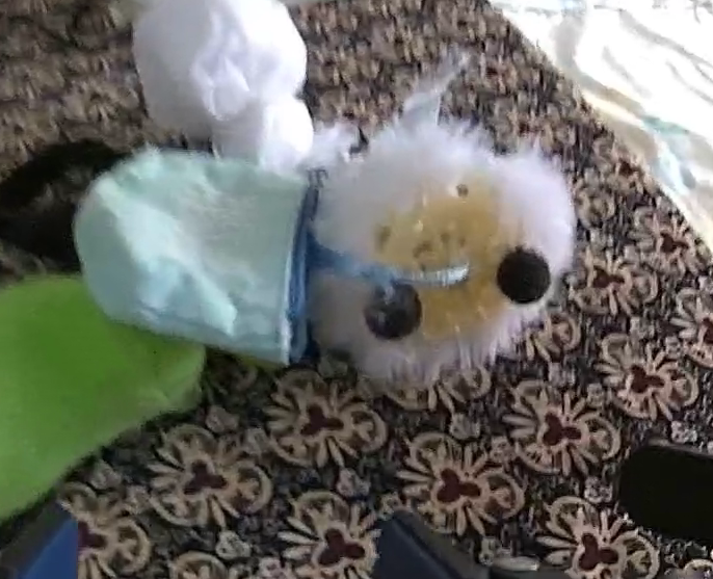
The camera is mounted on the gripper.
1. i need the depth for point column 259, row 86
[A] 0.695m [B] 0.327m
[B] 0.327m
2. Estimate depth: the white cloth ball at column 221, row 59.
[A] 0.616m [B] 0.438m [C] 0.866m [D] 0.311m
[D] 0.311m
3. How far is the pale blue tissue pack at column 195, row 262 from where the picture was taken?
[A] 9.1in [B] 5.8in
[A] 9.1in
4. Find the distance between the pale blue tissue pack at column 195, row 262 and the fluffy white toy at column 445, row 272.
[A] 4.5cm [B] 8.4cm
[B] 8.4cm
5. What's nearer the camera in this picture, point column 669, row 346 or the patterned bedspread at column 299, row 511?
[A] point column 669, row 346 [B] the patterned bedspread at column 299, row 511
[B] the patterned bedspread at column 299, row 511
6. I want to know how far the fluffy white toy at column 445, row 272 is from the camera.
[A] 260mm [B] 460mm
[A] 260mm
